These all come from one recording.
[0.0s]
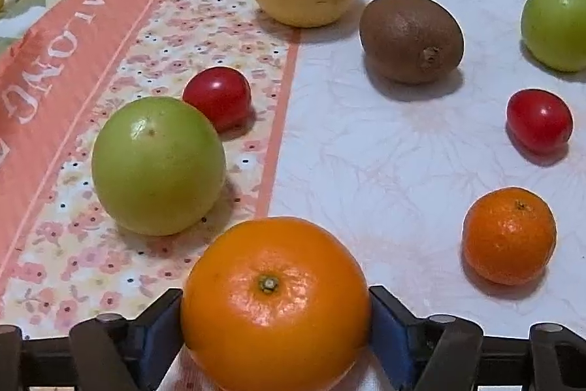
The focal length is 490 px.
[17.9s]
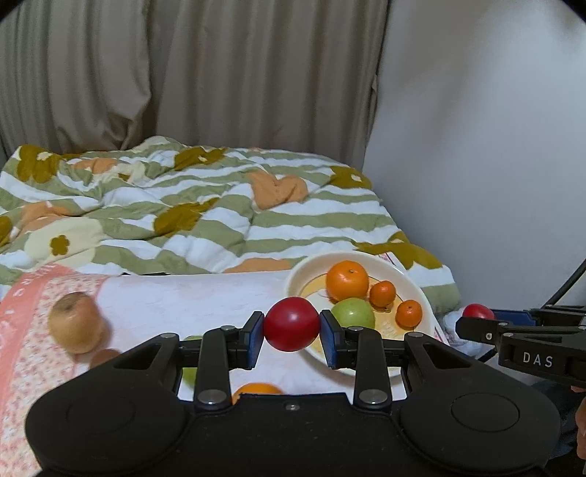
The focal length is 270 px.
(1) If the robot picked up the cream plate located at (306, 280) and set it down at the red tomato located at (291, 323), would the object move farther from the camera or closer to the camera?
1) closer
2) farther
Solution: 1
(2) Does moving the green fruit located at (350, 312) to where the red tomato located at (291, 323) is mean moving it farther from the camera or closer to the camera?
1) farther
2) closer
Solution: 2
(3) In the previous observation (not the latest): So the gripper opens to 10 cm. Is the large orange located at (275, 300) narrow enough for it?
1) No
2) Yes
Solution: 2
